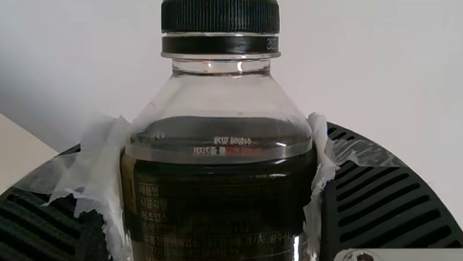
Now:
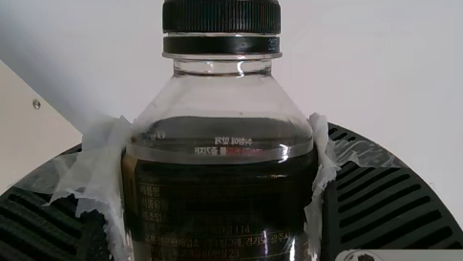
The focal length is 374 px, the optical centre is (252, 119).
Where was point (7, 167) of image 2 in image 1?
hidden
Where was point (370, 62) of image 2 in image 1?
[401, 82]
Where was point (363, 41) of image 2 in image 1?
[389, 63]
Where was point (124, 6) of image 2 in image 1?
[150, 71]
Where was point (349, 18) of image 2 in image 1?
[371, 44]
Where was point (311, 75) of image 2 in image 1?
[342, 104]
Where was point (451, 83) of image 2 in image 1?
out of view
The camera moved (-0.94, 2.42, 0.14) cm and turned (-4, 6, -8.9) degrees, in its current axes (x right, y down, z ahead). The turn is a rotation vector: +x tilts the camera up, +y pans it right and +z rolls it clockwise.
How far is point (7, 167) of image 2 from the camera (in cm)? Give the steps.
Match in image 1: hidden, so can't triangulate
Estimated depth ≈ 50.1 cm
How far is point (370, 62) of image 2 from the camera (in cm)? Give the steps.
Match in image 1: (401, 82)
Lens distortion: small
Corrected for the turn = (401, 82) rotated by (4, -6, 8.9) degrees = (364, 77)
Shift in y = 77 - 62 = 15 px
Pixels from centre = 77 - 119 = -42 px
Depth = (focal length · move down - pixels from centre · move ahead) / shift = (374 · 2.42 - (-42) · 0.14) / 15 = (905.08 - (-5.88)) / 15 = 910.96 / 15 = 60.7 cm
